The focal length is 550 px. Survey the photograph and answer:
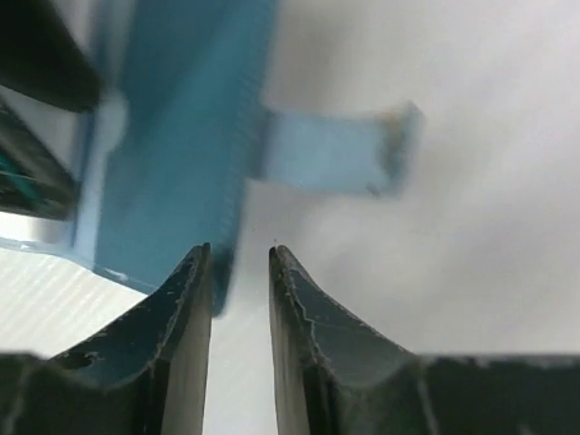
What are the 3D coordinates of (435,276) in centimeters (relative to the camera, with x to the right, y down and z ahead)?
(5.2, 2.1, 20.7)

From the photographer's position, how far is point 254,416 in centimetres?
20.9

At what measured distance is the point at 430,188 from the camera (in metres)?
0.204

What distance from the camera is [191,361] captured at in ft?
0.303

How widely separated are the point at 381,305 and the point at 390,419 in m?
0.169

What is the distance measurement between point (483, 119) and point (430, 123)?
19 millimetres

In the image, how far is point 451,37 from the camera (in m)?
0.200

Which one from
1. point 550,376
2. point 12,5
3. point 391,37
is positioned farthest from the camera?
point 391,37

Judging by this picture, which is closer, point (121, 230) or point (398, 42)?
point (121, 230)

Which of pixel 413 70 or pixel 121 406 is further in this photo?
pixel 413 70

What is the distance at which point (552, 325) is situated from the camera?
0.209 meters

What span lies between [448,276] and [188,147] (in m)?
0.107

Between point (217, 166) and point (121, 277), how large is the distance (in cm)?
5.2

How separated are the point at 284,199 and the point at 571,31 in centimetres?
11.8

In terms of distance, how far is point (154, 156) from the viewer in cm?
16.7

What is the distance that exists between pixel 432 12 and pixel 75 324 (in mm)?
175

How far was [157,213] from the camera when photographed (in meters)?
0.166

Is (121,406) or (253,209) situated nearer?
(121,406)

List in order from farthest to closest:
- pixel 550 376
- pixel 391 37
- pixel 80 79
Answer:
pixel 391 37 → pixel 80 79 → pixel 550 376

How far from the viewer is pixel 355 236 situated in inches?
8.05

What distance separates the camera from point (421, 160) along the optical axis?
0.203m

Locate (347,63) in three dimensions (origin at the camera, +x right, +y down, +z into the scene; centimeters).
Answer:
(2.0, -5.6, 19.9)

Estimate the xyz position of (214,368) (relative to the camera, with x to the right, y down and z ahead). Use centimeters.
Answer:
(-2.9, 5.6, 20.7)
